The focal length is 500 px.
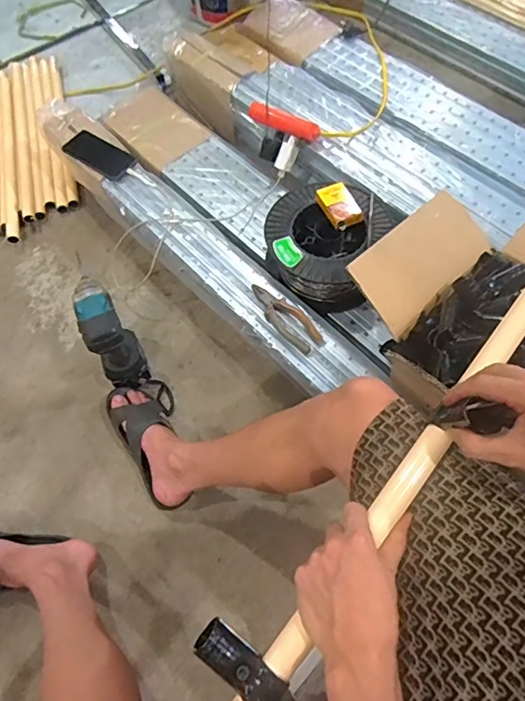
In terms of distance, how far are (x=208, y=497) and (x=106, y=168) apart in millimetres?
709

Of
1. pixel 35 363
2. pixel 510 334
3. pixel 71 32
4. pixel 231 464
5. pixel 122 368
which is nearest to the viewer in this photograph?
pixel 510 334

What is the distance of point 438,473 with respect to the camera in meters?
0.474

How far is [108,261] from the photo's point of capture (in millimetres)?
1154

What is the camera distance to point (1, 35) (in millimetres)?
1547

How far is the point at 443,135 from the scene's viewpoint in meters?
1.185

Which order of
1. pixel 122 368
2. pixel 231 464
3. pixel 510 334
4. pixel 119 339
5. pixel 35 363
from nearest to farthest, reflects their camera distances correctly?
pixel 510 334
pixel 231 464
pixel 119 339
pixel 122 368
pixel 35 363

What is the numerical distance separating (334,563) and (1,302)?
39.34 inches

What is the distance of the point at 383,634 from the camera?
0.383 meters

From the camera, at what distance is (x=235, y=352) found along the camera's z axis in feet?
3.399

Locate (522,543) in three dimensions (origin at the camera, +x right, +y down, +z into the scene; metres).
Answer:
(0.219, 0.162, 0.423)

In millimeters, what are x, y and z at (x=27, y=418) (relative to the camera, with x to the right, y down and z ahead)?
(-463, 134, 987)

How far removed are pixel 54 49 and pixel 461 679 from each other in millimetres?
1814

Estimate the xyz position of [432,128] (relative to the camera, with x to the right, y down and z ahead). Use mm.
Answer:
(407, -529, 1199)

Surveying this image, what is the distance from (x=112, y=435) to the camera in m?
0.965

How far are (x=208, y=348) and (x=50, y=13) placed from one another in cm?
129.2

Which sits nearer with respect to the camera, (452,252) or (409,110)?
(452,252)

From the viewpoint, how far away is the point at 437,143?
117.6cm

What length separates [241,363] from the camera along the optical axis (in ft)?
3.354

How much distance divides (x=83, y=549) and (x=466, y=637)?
2.088 feet

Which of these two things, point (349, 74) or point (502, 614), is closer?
point (502, 614)

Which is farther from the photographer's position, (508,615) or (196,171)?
(196,171)

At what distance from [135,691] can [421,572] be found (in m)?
0.381
